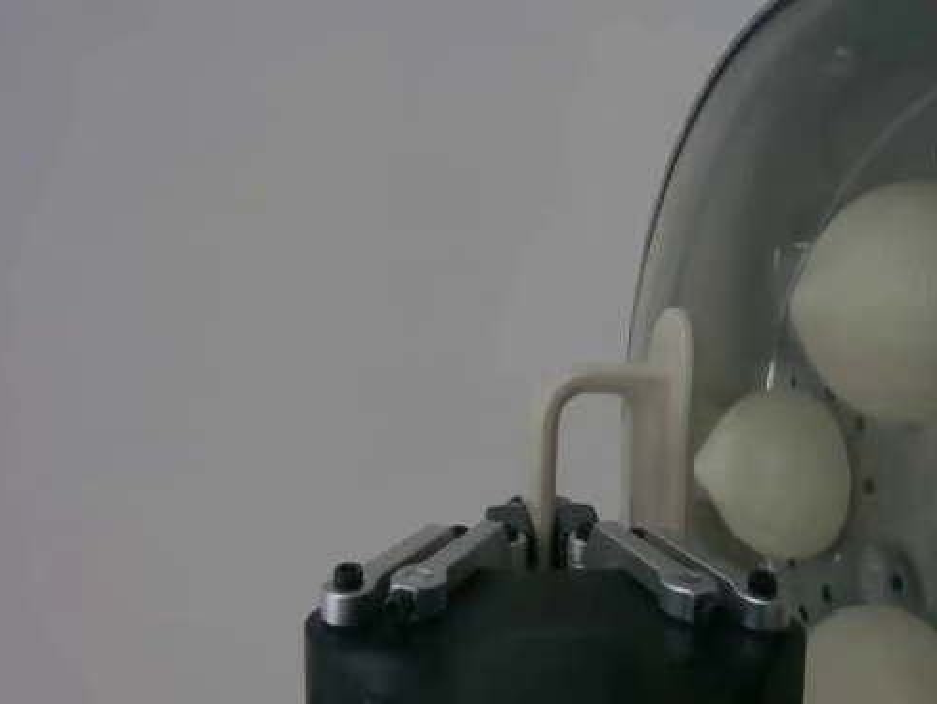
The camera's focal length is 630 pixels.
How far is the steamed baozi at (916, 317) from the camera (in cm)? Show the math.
Real size ≈ 7.5 cm
Opposite edges: (903, 181), (927, 421)
Size in pixels = √((927 − 903)² + (421 − 181)²) = 241 px
Distance = focal length × real size ÷ size in pixels = 630 × 7.5 ÷ 241 = 19.6 cm
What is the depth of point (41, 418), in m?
0.456
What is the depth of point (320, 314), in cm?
46.7
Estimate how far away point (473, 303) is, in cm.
47.6
